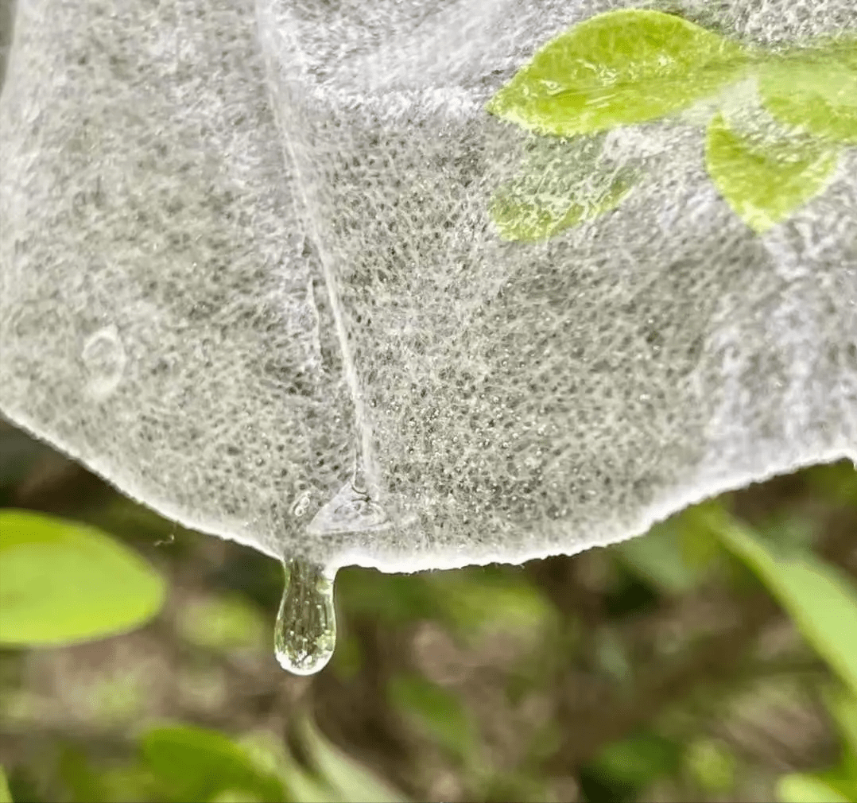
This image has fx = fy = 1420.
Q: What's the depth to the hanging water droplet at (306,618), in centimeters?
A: Roughly 11.2 centimeters.
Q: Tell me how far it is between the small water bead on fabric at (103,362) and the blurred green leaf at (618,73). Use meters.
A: Roughly 0.046 meters.
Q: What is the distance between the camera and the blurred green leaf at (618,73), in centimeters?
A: Roughly 9.6 centimeters.
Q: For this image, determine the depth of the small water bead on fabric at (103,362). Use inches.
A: Roughly 4.5 inches.
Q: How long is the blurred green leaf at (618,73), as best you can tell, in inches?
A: Roughly 0.7 inches.
